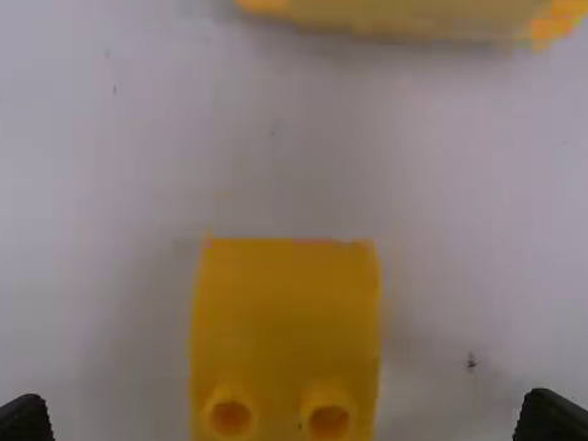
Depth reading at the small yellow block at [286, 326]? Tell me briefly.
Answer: Estimated at 7.7 centimeters.
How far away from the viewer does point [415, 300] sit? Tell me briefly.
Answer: Somewhere near 9.8 centimeters.
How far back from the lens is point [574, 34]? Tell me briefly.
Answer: Point [574, 34] sits about 8.7 centimeters away.
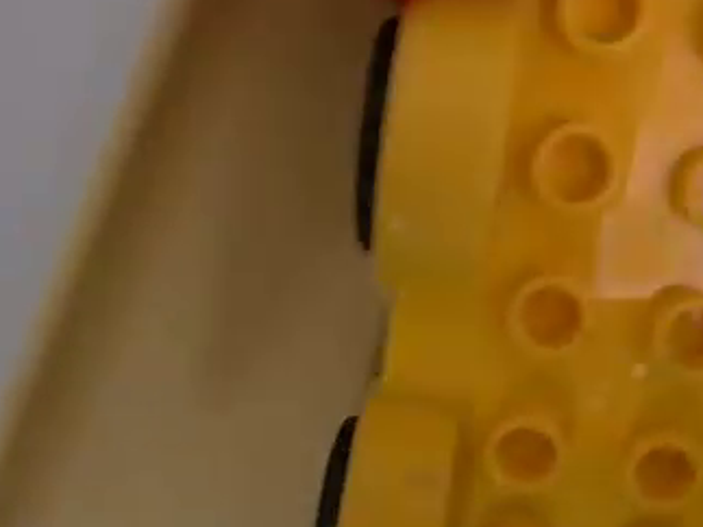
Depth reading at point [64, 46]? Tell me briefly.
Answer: Estimated at 12.3 centimeters.
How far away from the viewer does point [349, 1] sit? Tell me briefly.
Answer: Somewhere near 11.5 centimeters.
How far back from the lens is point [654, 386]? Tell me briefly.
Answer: Point [654, 386] sits about 8.6 centimeters away.
